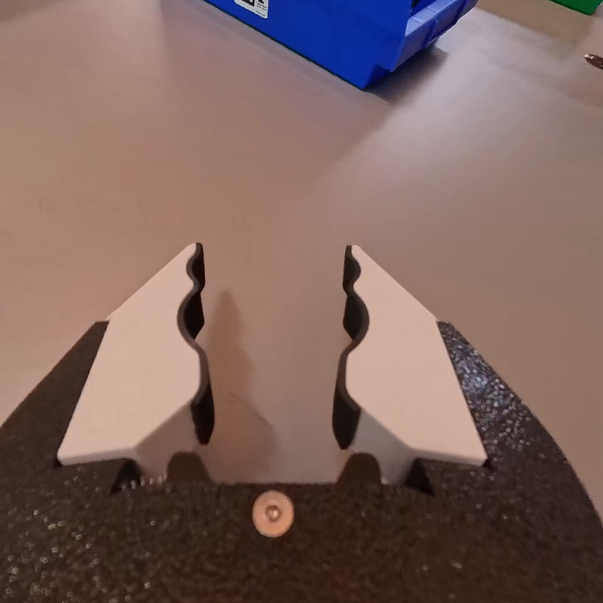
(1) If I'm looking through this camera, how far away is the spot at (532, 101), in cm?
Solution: About 35 centimeters.
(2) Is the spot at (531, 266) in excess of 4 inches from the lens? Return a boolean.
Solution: True
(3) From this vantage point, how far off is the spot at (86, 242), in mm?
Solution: About 176 millimeters.
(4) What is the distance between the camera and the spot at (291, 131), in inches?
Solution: About 10 inches.
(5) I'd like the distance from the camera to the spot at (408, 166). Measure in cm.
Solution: About 26 centimeters.
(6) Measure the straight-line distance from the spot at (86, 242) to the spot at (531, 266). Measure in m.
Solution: About 0.28 meters.
